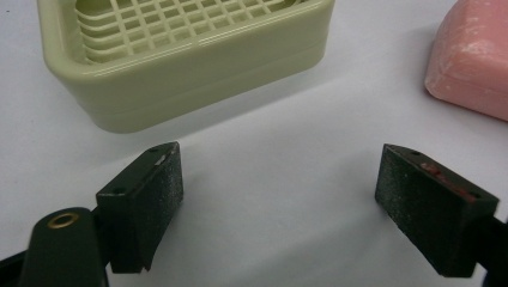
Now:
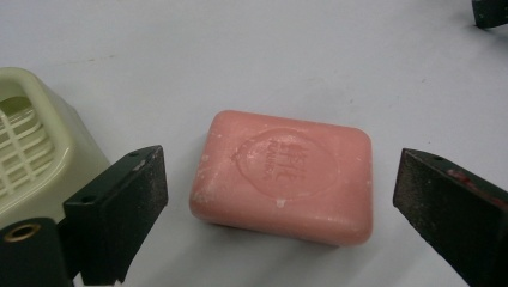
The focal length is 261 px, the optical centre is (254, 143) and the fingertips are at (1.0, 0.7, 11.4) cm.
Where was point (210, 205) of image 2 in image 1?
[485, 57]
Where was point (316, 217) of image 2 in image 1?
out of view
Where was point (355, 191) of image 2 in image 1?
out of view
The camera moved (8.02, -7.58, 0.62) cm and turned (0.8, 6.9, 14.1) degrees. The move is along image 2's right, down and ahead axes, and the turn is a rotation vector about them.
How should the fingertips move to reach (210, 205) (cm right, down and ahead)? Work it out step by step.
In image 1: (485, 57)
Lens distortion: small
With the camera's turn undone = (485, 57) rotated by (-0.8, -6.9, -14.1) degrees = (409, 23)
Parallax in x = 409 - 210 = 199 px
Pixels from centre = 409 - 254 = 155 px
Depth = (focal length · move right - pixels from centre · move ahead) / parallax = (261 · 8.02 - 155 · 0.62) / 199 = (2093.22 - 96.1) / 199 = 1997.12 / 199 = 10.0 cm
Right of the camera = (x - centre x) · depth / focal length = (210 - 254) · 10.0 / 261 = -1.7 cm
Down from the camera = (y - centre y) · depth / focal length = (205 - 143) · 10.0 / 261 = 2.4 cm
Offset = (right, down, depth) - fingertips = (-1.7, 2.4, 10.0) - (1.0, 0.7, 11.4) = (-2.7, 1.7, -1.4) cm
Is that point where the fingertips would close? maybe
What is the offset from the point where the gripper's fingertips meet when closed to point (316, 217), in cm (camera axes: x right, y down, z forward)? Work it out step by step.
In image 1: out of view, so can't triangulate
Depth by eye ≈ 10.1 cm
Right of the camera = (x - centre x) · depth / focal length = (316 - 254) · 10.1 / 261 = 2.4 cm
Down from the camera = (y - centre y) · depth / focal length = (217 - 143) · 10.1 / 261 = 2.9 cm
Offset = (right, down, depth) - fingertips = (2.4, 2.9, 10.1) - (1.0, 0.7, 11.4) = (1.4, 2.2, -1.3) cm
Is that point where the fingertips would close? maybe
